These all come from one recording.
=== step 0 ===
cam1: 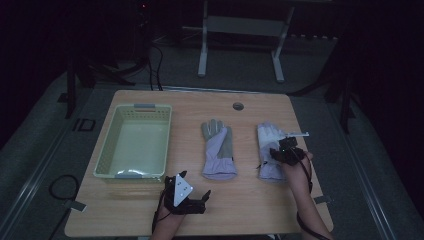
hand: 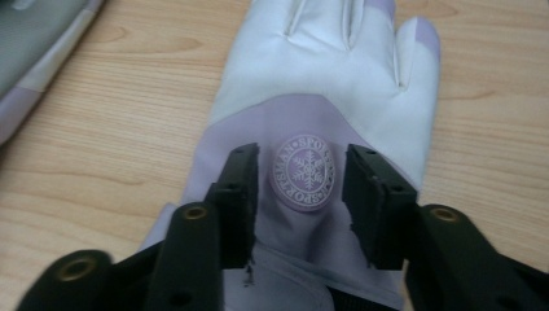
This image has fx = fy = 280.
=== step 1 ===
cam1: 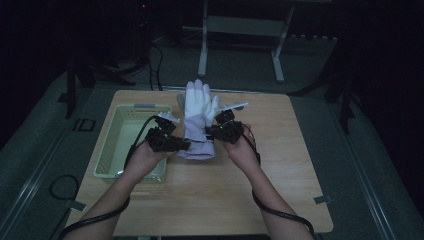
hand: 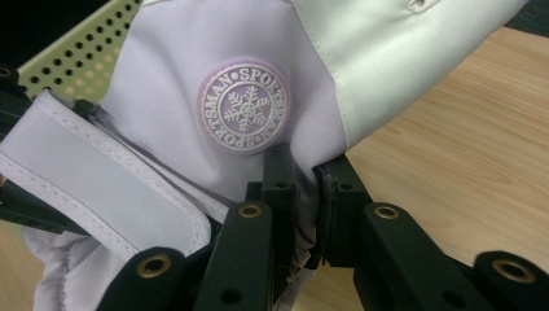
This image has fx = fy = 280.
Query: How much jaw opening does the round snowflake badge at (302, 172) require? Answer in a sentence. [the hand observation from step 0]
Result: From the image, the width of the round snowflake badge at (302, 172) is estimated at 2.2 centimeters.
